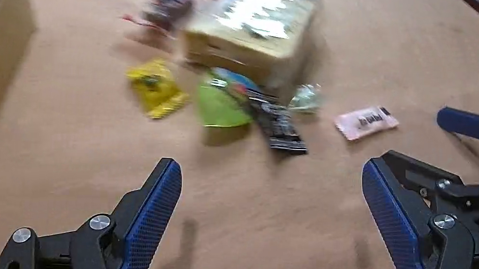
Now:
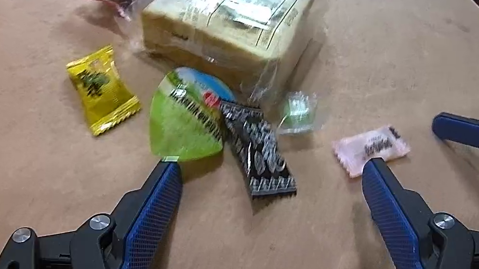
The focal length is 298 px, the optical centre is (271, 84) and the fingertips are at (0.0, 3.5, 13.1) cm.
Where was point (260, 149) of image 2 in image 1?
[277, 119]
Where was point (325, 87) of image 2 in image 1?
[327, 80]
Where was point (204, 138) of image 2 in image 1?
[237, 113]
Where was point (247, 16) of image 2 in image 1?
[264, 30]
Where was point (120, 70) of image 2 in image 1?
[169, 73]
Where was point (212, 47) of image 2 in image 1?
[239, 53]
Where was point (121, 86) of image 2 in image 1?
[172, 84]
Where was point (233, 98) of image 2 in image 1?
[256, 87]
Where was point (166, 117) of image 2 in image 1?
[211, 98]
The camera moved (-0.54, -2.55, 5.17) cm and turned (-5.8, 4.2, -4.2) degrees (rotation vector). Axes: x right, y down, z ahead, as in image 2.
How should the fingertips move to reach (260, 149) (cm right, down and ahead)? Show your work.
Same point in image 1: (277, 119)
Lens distortion: small
Without the rotation = (277, 119) rotated by (5.8, -4.2, 4.2) degrees = (254, 88)
Disparity in y = 88 − 149 = -61 px
Pixels from centre = 88 − 84 = 4 px
Depth = (focal length × move down − pixels from centre × move ahead) / disparity = (298 × (-2.55) − 4 × 5.17) / (-61) = (-759.9 − 20.68) / (-61) = -780.58 / (-61) = 12.8 cm
Right of the camera = (x − centre x) × depth / focal length = (260 − 271) × 12.8 / 298 = -0.5 cm
Down from the camera = (y − centre y) × depth / focal length = (149 − 84) × 12.8 / 298 = 2.8 cm
Offset = (right, down, depth) − fingertips = (-0.5, 2.8, 12.8) − (0.0, 3.5, 13.1) = (-0.5, -0.7, -0.3) cm
Is that point where the fingertips would close? yes
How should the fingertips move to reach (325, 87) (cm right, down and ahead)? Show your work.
Same point in image 1: (327, 80)
Lens distortion: small
Without the rotation = (327, 80) rotated by (5.8, -4.2, 4.2) degrees = (306, 53)
Disparity in y = 53 − 87 = -34 px
Pixels from centre = 53 − 84 = -31 px
Depth = (focal length × move down − pixels from centre × move ahead) / disparity = (298 × (-2.55) − (-31) × 5.17) / (-34) = (-759.9 − (-160.27)) / (-34) = -599.63 / (-34) = 17.6 cm
Right of the camera = (x − centre x) × depth / focal length = (325 − 271) × 17.6 / 298 = 3.2 cm
Down from the camera = (y − centre y) × depth / focal length = (87 − 84) × 17.6 / 298 = 0.2 cm
Offset = (right, down, depth) − fingertips = (3.2, 0.2, 17.6) − (0.0, 3.5, 13.1) = (3.2, -3.3, 4.5) cm
Is that point where the fingertips would close? no
